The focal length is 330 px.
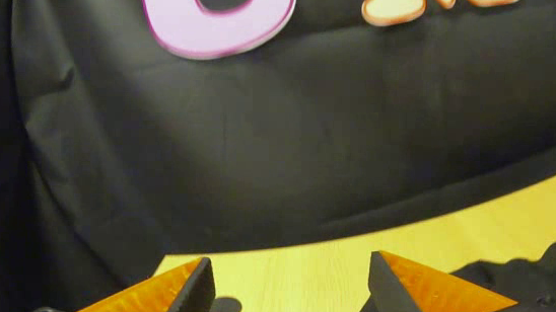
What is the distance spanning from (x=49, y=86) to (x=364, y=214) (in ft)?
2.17

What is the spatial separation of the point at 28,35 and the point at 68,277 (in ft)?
2.03

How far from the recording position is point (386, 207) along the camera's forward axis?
50.7 centimetres

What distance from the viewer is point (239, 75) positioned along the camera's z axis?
452 mm

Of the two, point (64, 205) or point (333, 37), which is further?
point (64, 205)

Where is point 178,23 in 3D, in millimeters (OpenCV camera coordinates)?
(-157, -226, 439)

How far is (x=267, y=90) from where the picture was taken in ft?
1.49

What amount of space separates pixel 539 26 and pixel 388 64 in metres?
0.33

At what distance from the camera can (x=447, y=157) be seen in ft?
1.56

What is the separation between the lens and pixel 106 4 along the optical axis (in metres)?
0.44

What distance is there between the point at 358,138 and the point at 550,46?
43.2 cm

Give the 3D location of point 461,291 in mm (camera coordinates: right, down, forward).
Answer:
(56, 51, 82)

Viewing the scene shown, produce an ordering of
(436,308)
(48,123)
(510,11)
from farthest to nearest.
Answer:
(48,123) > (510,11) > (436,308)

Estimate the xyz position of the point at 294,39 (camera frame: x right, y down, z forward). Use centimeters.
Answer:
(2.3, -18.6, 42.5)

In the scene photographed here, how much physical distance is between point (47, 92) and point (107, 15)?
0.780 feet

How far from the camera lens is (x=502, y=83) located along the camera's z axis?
430 mm

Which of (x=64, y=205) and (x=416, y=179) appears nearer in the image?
(x=416, y=179)

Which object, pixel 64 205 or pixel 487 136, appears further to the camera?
pixel 64 205

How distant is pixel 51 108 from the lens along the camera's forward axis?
541 millimetres

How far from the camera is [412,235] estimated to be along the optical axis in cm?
40.9

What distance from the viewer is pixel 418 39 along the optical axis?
16.25 inches

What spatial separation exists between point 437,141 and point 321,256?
267 millimetres

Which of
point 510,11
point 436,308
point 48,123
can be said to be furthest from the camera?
point 48,123
